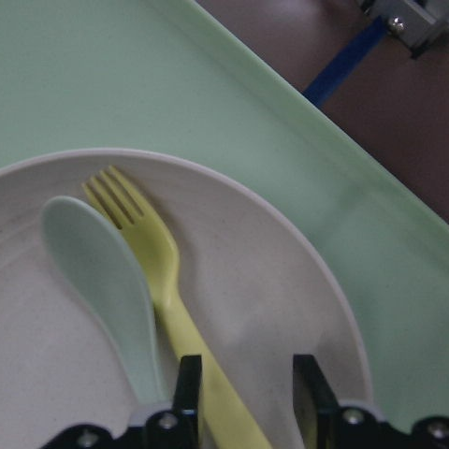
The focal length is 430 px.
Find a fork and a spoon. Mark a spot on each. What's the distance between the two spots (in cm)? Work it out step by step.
Fork: pixel (110, 192), depth ≈ 18.2 cm
Spoon: pixel (94, 256), depth ≈ 17.9 cm
Difference in the image plane ≈ 2.7 cm
Depth difference = 18.2 - 17.9 = 0.3 cm
Distance = √(difference in the image plane² + depth difference²) = √(2.7² + 0.3²) = 2.7 cm
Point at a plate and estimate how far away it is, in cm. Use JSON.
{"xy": [17, 364], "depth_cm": 18.7}
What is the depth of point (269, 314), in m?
0.19
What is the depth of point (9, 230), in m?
0.18
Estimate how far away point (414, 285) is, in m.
0.20
